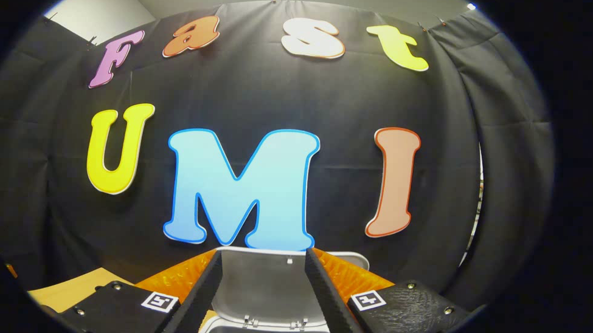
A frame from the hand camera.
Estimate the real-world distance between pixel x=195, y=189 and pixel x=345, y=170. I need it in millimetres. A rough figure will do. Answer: 327 mm
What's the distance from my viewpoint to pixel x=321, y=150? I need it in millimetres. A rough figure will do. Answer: 408 mm
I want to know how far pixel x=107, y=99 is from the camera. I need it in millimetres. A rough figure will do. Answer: 374 mm
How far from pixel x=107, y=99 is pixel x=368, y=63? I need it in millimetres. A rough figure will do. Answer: 837 mm
